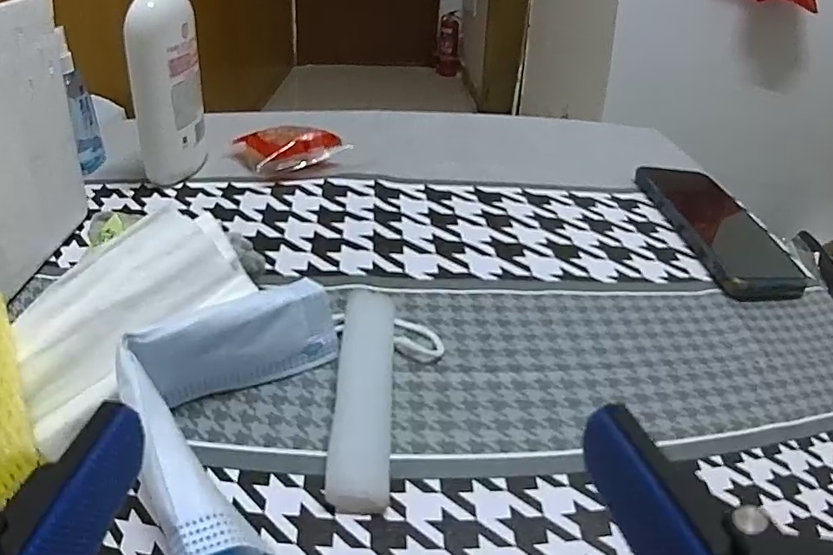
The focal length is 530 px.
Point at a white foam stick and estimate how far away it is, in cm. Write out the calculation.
Pixel: (361, 401)
Endpoints: (335, 401), (392, 403)
Apparent size = sqrt((392 - 335)**2 + (403 - 401)**2) = 57 px
True size ~ 2.2 cm
Distance = focal length * true size / apparent size = 530 * 2.2 / 57 = 20.5 cm
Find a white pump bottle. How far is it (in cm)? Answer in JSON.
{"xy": [166, 80], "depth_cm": 34.2}
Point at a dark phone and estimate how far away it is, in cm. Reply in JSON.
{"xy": [720, 232], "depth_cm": 30.4}
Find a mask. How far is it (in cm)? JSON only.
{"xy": [239, 341], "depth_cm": 20.4}
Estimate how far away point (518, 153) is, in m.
0.435
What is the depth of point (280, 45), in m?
3.249
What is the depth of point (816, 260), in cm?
114.4
